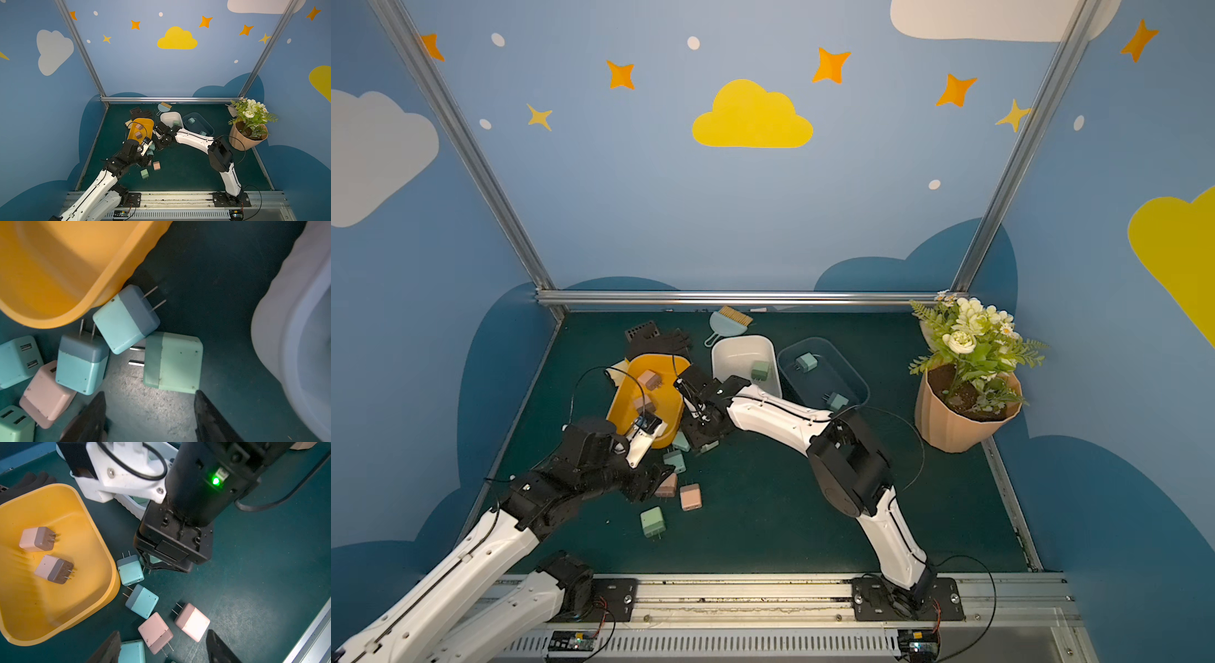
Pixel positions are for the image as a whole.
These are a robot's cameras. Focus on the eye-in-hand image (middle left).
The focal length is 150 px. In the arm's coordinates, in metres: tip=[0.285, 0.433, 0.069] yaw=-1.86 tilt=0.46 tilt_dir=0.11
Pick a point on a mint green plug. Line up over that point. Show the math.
Mint green plug: at (173, 363)
Spot straight below the gripper: (159, 382)
Gap right in the picture ≈ 0.011 m
Gap up in the picture ≈ 0.016 m
Picture right, in the arm's axes = (cos(yaw), sin(yaw)) = (cos(-1.86), sin(-1.86)) = (-0.285, -0.958)
Picture up, in the arm's axes = (-sin(yaw), cos(yaw)) = (0.958, -0.285)
Move = gap right × picture right + gap up × picture up = 0.011 × (-0.285, -0.958) + 0.016 × (0.958, -0.285) = (0.012, -0.015) m
Goal = tip + move = (0.285, 0.433) + (0.012, -0.015) = (0.297, 0.418) m
Distance to move = √(0.012² + (-0.015)²) = 0.019 m
Lined up to begin with (within 0.02 m)? 0.019 < 0.02, so yes
